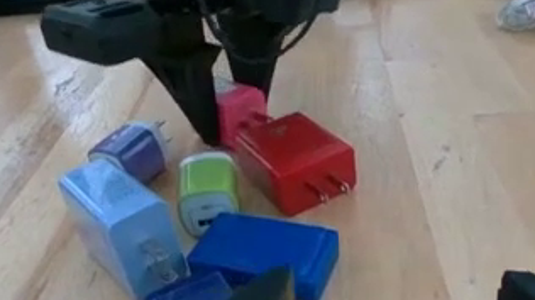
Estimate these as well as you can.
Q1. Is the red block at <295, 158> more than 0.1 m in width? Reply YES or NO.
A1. NO

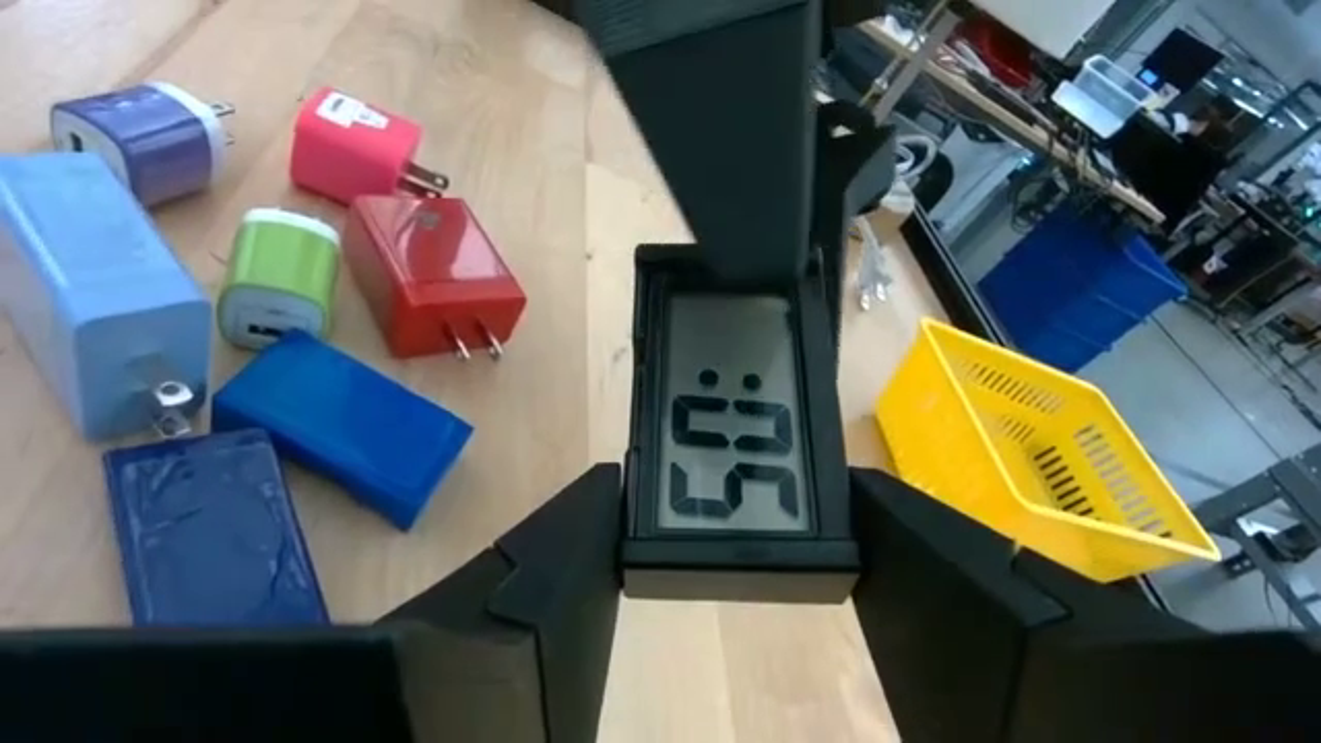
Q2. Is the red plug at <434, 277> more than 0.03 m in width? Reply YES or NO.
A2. YES

